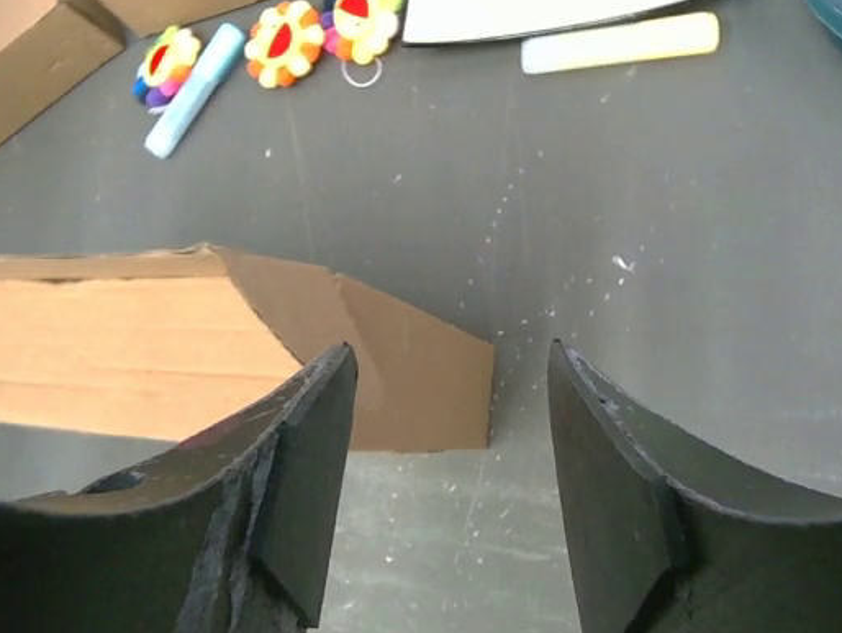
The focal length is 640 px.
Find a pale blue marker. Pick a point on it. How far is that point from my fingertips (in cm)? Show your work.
Where the fingertips would meet: pixel (450, 358), depth ~ 14.9 cm
Pale blue marker: pixel (221, 53), depth ~ 49.5 cm
Ahead = object depth - fingertip depth = 49.5 - 14.9 = 34.6 cm
Right of the fingertips ~ -18.6 cm
Down from the fingertips ~ -18.9 cm
Distance = sqrt(ahead**2 + right**2 + down**2) = sqrt(34.6**2 + (-18.6)**2 + (-18.9)**2) = 43.6 cm
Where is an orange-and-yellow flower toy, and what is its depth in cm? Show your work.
Location: (282, 51)
Edges: (263, 86), (305, 2)
Span in pixels = sqrt((305 - 263)**2 + (86 - 2)**2) = 94 px
True span ~ 6.9 cm
Distance = focal length * true span / span in pixels = 640 * 6.9 / 94 = 47.0 cm
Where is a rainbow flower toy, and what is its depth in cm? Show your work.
Location: (169, 61)
Edges: (141, 101), (190, 33)
Span in pixels = sqrt((190 - 141)**2 + (101 - 33)**2) = 84 px
True span ~ 6.9 cm
Distance = focal length * true span / span in pixels = 640 * 6.9 / 84 = 52.6 cm
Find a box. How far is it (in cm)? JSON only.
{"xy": [35, 363], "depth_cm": 24.8}
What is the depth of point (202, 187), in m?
0.491
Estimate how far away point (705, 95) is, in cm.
37.5
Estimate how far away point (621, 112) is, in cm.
39.1
